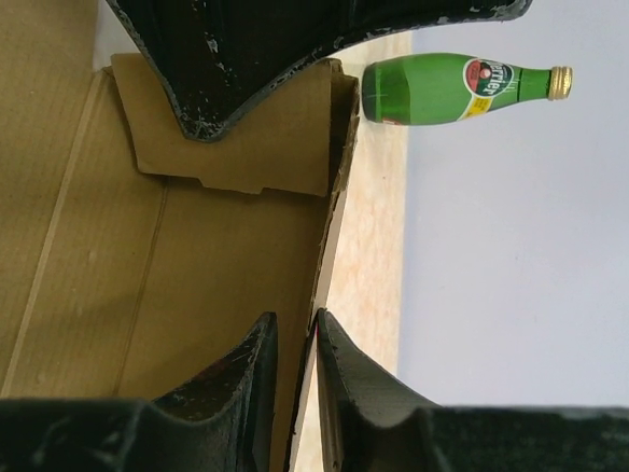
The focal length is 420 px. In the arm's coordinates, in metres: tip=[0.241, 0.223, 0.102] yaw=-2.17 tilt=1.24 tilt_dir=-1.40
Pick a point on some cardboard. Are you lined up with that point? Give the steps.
Cardboard: pixel (112, 277)
Going straight down, the gripper lands at: (123, 293)
Error right in the image: about -0.005 m
Error up in the image: about 0.009 m
Image right, in the arm's axes = (cos(yaw), sin(yaw)) = (cos(-2.17), sin(-2.17)) = (-0.564, -0.826)
Image up, in the arm's axes = (-sin(yaw), cos(yaw)) = (0.826, -0.564)
Move = error right * image right + error up * image up = -0.005 * (-0.564, -0.826) + 0.009 * (0.826, -0.564) = (0.010, -0.001) m
Target = tip + move = (0.241, 0.223) + (0.010, -0.001) = (0.251, 0.222) m
Length of the move = sqrt(0.010^2 + (-0.001)^2) = 0.010 m
Lined up (within 0.02 m)? 0.010 < 0.02, so yes
